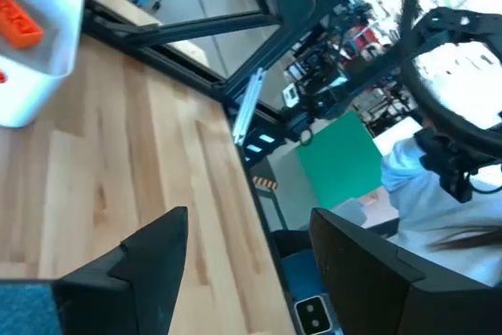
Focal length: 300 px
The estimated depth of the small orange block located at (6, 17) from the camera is 32.5 cm.
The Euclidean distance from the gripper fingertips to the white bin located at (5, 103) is 25.9 cm.
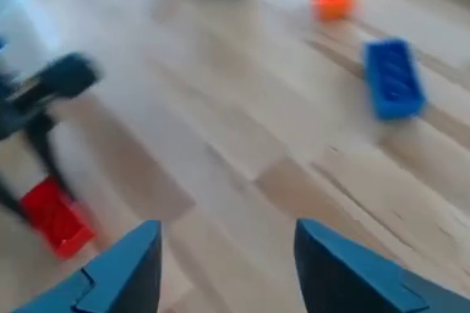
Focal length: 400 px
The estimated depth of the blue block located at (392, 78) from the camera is 31.8 cm.
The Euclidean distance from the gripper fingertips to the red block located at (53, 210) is 25.6 cm.
